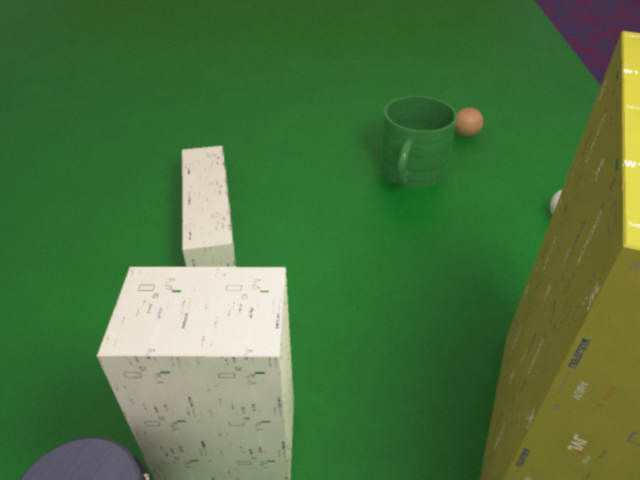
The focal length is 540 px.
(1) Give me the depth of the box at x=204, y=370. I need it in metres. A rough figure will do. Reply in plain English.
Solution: Its depth is about 0.30 meters.
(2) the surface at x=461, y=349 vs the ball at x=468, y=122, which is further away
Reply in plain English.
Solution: The ball at x=468, y=122, by depth.
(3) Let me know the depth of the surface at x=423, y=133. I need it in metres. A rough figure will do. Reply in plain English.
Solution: 0.63 meters.
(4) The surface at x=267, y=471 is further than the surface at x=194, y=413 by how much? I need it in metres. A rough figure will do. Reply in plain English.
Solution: The gap is 0.05 meters.
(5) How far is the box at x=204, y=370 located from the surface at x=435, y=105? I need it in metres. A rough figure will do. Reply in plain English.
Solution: It comes to 0.50 meters.
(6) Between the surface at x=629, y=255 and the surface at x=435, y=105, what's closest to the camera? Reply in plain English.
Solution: The surface at x=629, y=255 is nearer the lens.
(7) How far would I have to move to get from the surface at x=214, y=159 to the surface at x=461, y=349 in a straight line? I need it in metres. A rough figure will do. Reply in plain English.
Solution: I'd say 0.36 meters.
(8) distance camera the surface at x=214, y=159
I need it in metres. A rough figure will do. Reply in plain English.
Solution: I'd say 0.66 meters.
